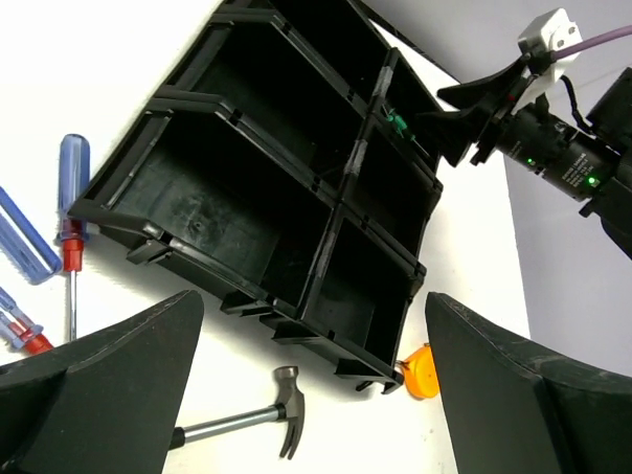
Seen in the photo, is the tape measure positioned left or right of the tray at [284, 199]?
right
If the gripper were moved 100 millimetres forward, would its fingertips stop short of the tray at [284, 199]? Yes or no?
Yes
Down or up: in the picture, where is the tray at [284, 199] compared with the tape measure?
up
